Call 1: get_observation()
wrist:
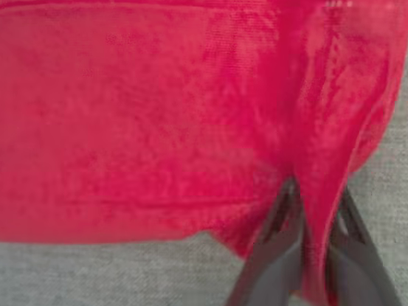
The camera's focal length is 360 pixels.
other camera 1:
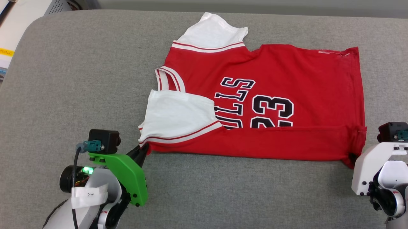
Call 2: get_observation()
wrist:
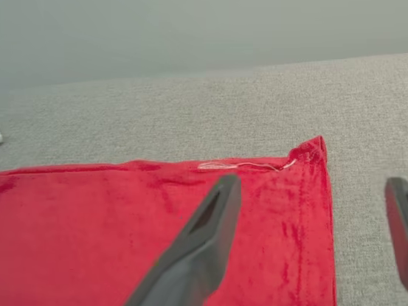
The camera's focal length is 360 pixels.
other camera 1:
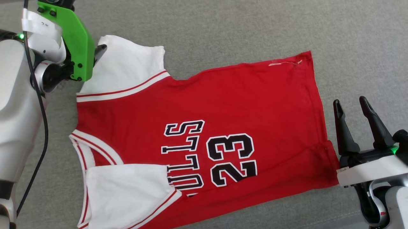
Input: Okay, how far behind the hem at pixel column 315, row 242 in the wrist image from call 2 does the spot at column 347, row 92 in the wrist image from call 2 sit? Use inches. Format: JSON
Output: {"result_in": 4.6}
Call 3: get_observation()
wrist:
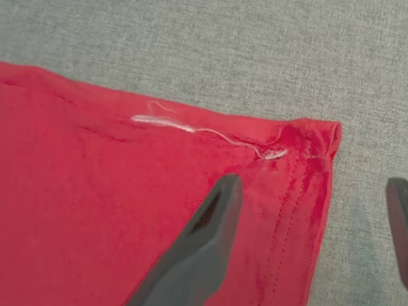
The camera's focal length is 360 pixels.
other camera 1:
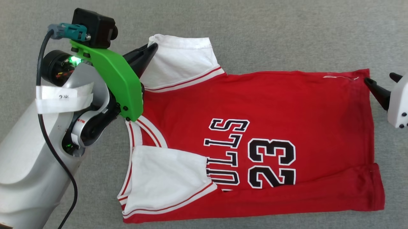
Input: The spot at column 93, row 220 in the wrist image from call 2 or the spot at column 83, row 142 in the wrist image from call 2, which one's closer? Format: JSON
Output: {"result": "spot at column 93, row 220 in the wrist image from call 2"}
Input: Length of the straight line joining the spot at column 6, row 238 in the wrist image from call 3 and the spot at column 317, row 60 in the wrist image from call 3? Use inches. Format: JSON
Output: {"result_in": 6.0}
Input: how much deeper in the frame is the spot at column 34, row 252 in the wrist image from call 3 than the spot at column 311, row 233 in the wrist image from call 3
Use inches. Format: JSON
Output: {"result_in": 1.0}
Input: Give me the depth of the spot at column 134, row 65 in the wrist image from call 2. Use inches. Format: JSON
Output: {"result_in": 27.4}
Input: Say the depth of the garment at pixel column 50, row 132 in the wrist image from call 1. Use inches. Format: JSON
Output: {"result_in": 4.5}
